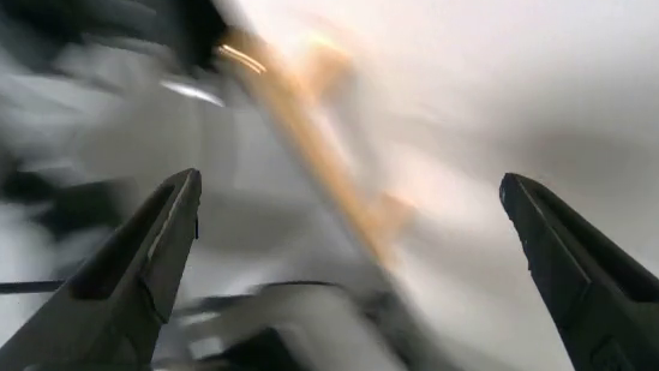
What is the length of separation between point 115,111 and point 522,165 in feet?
1.977

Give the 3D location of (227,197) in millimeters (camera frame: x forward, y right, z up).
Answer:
(796, -208, -25)

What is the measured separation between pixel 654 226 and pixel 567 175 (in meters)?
0.045

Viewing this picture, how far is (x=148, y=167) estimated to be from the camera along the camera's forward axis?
67.1cm

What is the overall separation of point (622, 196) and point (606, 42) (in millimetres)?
81

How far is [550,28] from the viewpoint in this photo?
16.2cm

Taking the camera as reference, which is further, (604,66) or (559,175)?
(559,175)

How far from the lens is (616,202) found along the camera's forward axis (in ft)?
0.636

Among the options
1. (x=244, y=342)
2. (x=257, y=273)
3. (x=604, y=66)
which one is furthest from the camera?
(x=257, y=273)

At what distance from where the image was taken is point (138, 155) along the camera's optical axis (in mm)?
657

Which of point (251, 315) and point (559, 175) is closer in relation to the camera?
point (559, 175)

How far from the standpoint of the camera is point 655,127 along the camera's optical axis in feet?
0.494

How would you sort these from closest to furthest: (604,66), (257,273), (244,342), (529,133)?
(604,66)
(529,133)
(244,342)
(257,273)

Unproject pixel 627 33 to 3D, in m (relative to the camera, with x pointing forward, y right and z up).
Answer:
(0.137, 0.103, 0.053)

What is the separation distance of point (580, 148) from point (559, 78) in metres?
0.039

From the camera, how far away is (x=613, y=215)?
0.201m

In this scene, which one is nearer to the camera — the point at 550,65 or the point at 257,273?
the point at 550,65

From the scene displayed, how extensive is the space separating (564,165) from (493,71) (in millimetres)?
62

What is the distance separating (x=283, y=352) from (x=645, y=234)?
18.58 inches

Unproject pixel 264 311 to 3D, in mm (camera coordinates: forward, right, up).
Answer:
(602, -101, -195)

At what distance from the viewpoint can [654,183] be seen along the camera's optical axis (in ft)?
0.550

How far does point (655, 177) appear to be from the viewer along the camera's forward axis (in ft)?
0.541

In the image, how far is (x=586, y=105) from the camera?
0.562 ft
